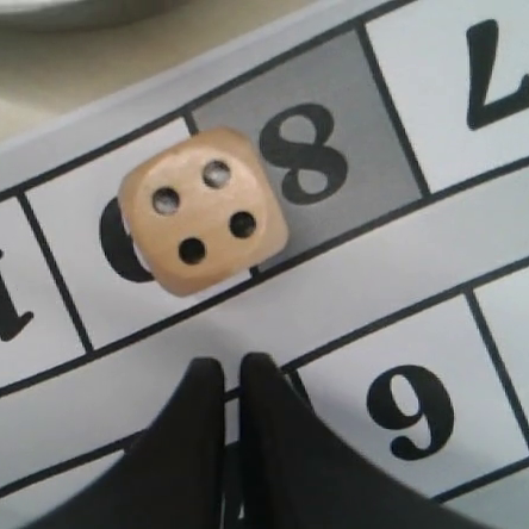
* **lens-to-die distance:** 0.118 m
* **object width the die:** 0.030 m
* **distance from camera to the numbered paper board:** 0.151 m
